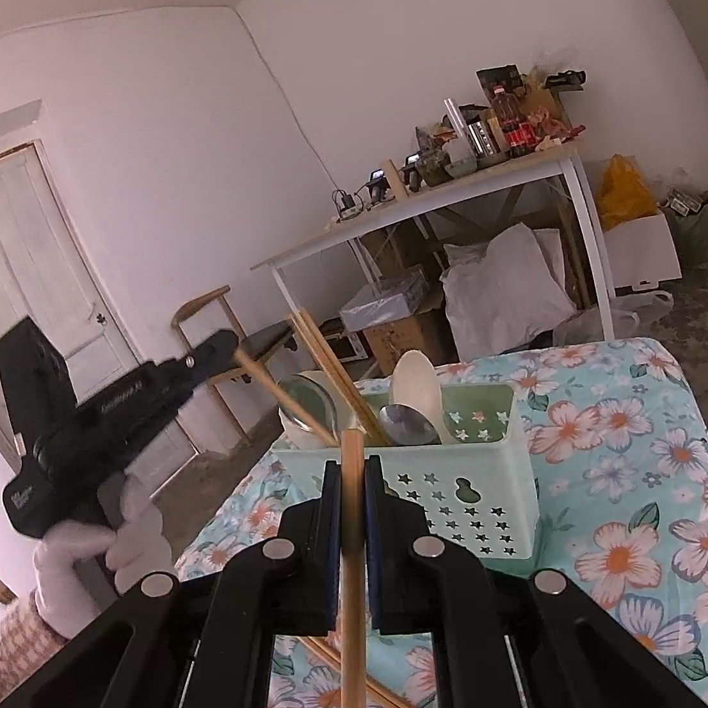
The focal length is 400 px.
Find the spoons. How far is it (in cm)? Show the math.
Location: (411, 424)
Endpoints: (380, 426), (432, 424)
Span in the image = √((432 - 380)² + (426 - 424)²) = 52 px
True span ≈ 3.2 cm
Distance from the camera = focal length · true span / span in the image = 400 · 3.2 / 52 = 24.6 cm
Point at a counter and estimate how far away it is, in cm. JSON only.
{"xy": [641, 465], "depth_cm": 25.9}
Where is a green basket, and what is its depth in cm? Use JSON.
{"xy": [456, 484], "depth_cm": 22.8}
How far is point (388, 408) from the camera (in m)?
0.23
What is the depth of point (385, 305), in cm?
147.4
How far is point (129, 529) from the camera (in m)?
0.19
